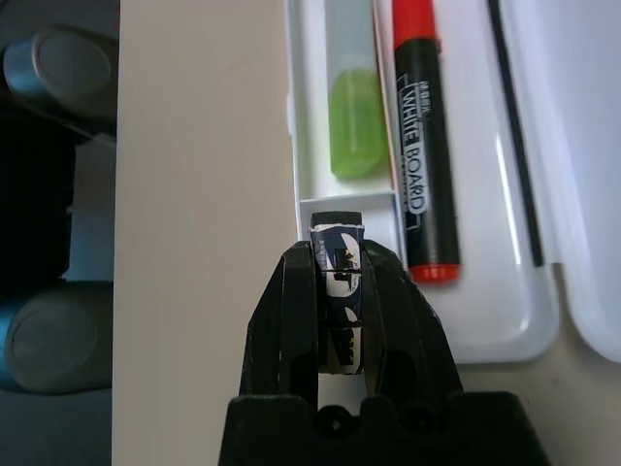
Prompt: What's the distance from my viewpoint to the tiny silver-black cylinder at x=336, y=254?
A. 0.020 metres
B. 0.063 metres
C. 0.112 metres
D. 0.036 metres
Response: C. 0.112 metres

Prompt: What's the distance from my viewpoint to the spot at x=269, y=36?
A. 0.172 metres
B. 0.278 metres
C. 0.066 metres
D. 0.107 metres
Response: A. 0.172 metres

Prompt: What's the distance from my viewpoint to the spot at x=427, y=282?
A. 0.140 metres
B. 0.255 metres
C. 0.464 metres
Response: A. 0.140 metres

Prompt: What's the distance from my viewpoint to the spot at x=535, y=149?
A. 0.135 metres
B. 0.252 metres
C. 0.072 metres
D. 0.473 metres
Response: A. 0.135 metres

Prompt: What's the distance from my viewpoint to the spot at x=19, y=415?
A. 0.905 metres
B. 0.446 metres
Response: A. 0.905 metres

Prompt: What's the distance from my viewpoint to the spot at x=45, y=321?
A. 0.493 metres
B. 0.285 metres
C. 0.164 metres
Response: B. 0.285 metres

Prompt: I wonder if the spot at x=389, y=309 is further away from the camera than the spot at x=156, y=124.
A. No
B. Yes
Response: A. No

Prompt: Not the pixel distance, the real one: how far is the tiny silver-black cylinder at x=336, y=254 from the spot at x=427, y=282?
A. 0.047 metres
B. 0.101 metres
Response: A. 0.047 metres

